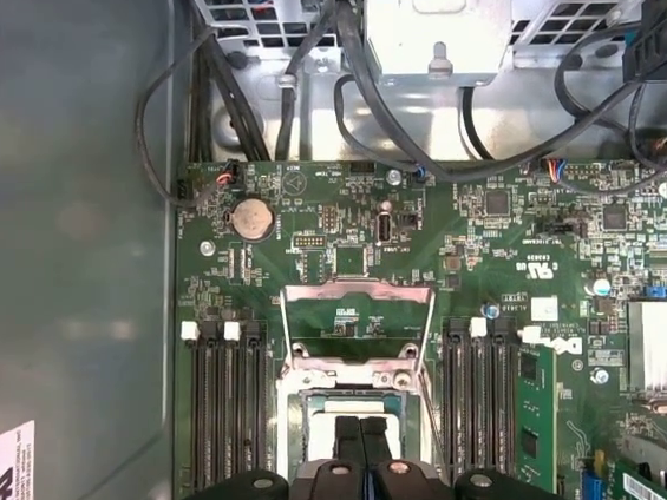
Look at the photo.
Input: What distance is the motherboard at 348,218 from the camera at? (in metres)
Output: approximately 0.237 m
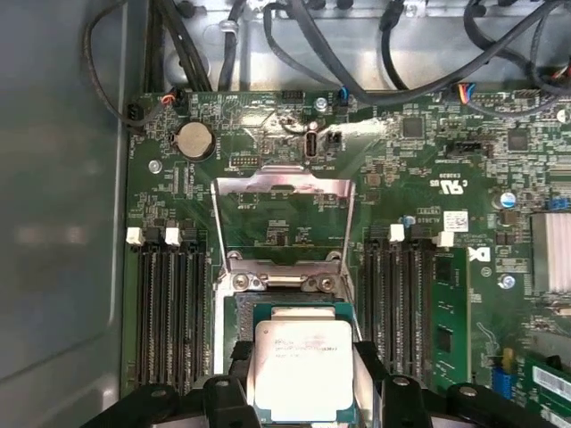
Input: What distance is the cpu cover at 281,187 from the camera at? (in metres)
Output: approximately 0.196 m
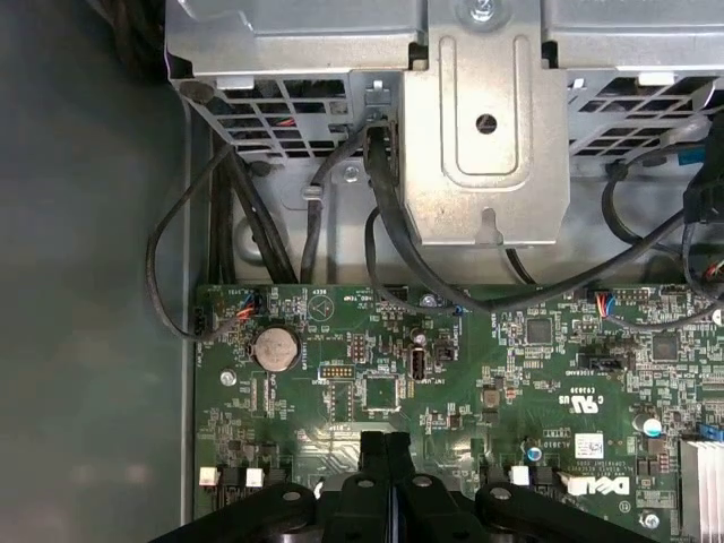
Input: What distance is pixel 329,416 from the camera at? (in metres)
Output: approximately 0.210 m
